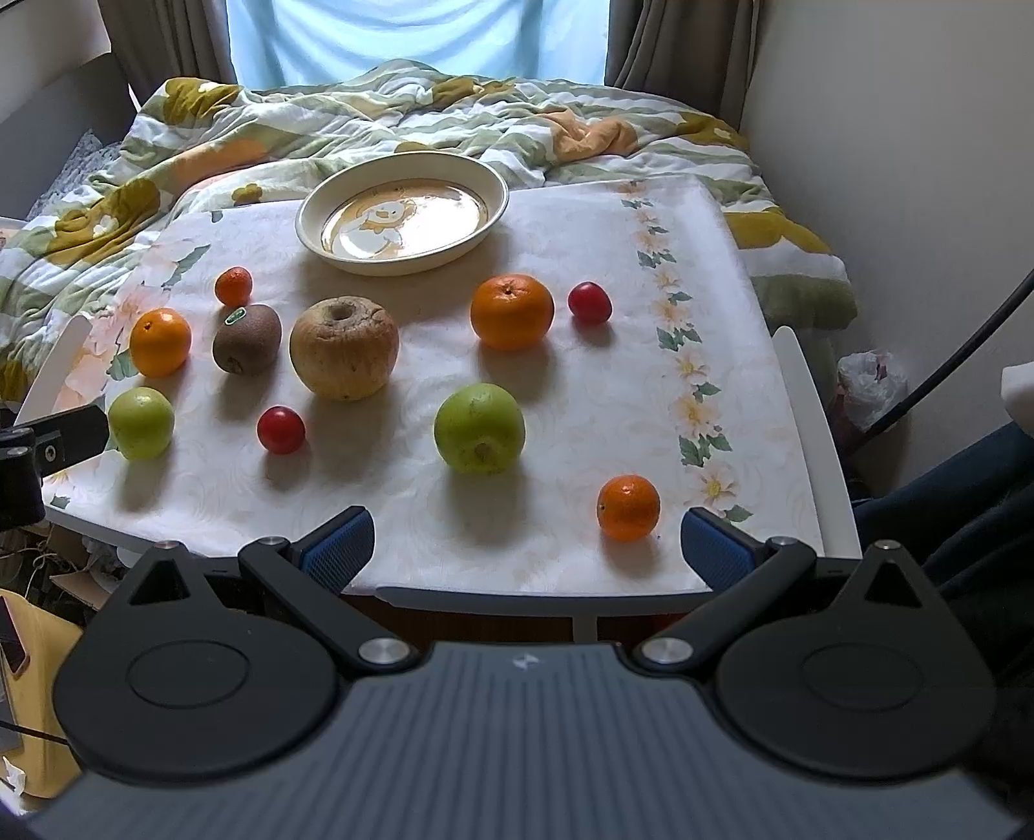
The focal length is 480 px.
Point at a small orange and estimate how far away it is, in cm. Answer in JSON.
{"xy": [629, 507], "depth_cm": 24.8}
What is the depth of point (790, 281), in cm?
57.1
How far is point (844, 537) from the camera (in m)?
0.23
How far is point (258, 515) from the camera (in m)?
0.26
